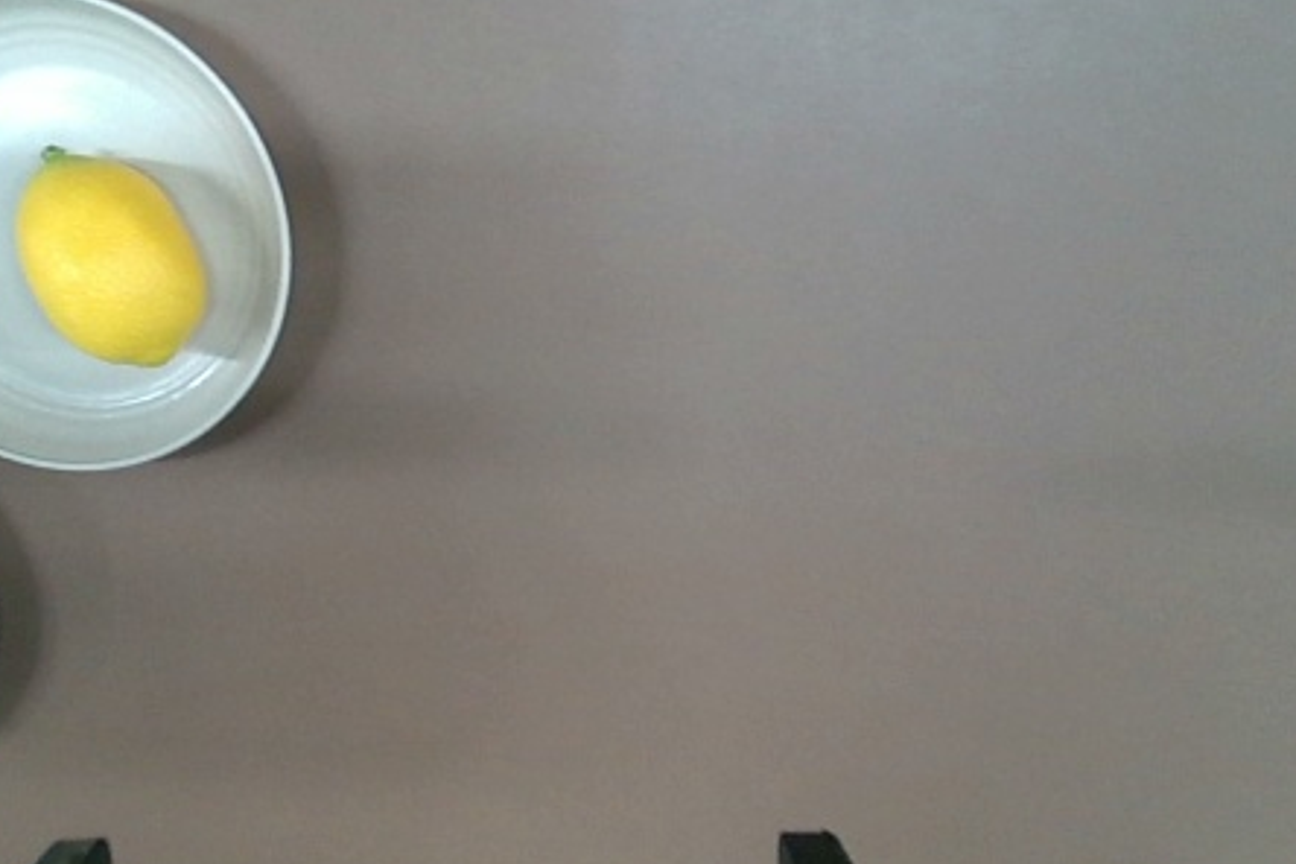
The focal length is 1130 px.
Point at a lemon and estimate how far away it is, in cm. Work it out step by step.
Position in the image: (112, 261)
Endpoints: (19, 214), (205, 306)
Span in the image = sqrt((205 - 19)^2 + (306 - 214)^2) = 208 px
Actual span: about 7.6 cm
Depth = focal length * actual span / span in the image = 1130 * 7.6 / 208 = 41.3 cm
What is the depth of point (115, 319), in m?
0.432
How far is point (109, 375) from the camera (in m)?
0.495
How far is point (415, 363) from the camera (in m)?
0.500
